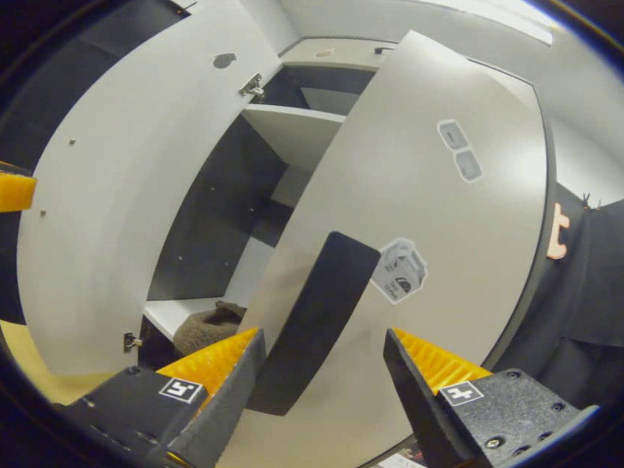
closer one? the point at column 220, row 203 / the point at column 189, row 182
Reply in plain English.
It looks like the point at column 189, row 182 is nearer.

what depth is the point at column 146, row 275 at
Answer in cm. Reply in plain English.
33.0 cm.

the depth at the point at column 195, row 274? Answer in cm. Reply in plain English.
Its depth is about 46.4 cm.

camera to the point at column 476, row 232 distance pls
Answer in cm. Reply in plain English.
Approximately 18.4 cm.

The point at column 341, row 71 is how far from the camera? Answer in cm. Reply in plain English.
That's 35.4 cm.

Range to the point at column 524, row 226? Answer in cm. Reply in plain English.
About 17.6 cm.

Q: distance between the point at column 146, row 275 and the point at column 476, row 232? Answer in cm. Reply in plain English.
Around 47.0 cm, point to point.

